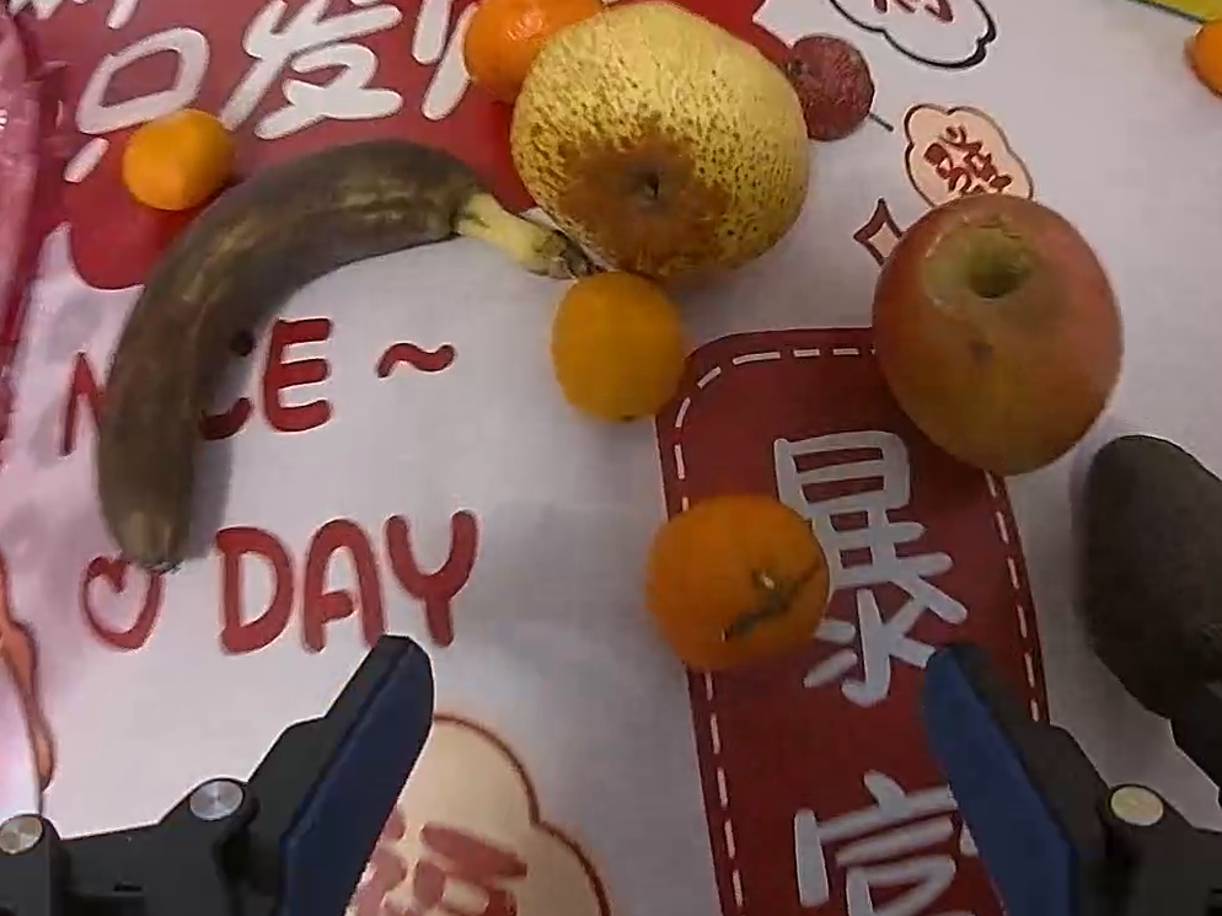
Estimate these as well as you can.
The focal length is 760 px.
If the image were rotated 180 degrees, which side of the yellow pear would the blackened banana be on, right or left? right
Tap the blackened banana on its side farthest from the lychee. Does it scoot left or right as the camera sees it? right
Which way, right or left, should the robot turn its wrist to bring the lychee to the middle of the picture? right
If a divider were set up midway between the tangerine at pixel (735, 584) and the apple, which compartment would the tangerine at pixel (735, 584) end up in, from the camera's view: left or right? left
